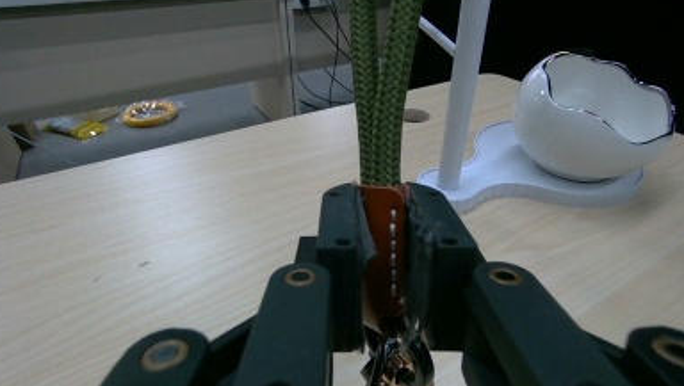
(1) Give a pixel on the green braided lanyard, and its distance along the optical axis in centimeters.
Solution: (378, 82), 8.0 cm
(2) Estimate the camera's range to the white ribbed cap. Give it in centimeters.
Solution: This image doesn't seem to have a white ribbed cap in it.
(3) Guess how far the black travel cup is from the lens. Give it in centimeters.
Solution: I can't find the black travel cup in this picture.
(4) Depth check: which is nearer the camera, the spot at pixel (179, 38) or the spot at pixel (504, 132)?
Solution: the spot at pixel (504, 132)
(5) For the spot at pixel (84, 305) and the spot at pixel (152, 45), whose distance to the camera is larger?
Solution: the spot at pixel (152, 45)
